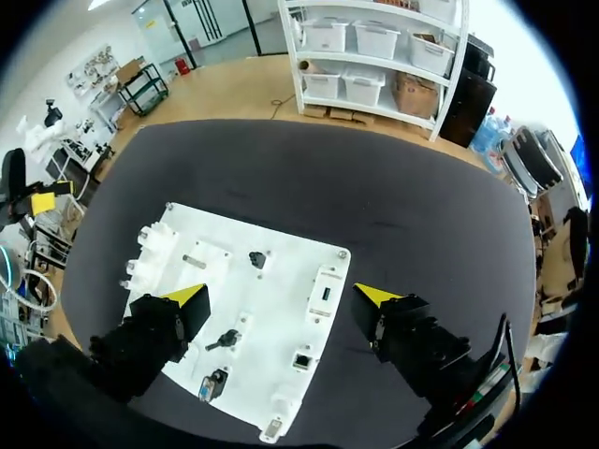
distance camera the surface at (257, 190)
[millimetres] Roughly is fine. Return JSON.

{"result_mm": 289}

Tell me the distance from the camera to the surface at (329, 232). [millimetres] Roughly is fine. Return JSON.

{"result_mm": 245}

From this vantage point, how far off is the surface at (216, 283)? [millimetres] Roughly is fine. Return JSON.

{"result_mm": 221}

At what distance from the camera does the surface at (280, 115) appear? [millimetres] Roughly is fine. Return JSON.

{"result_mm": 1422}

